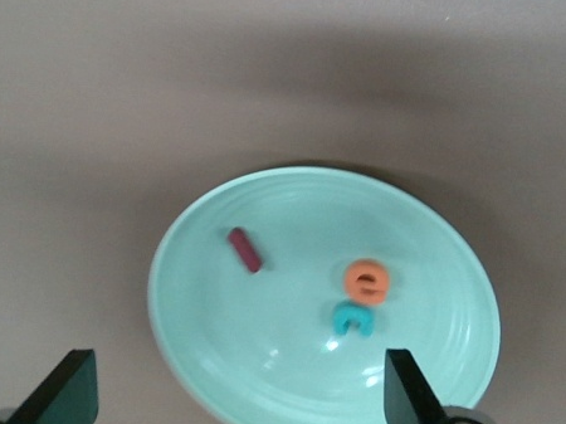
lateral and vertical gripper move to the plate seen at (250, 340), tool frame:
left: 4 mm and down: 55 mm
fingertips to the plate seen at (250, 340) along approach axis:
139 mm
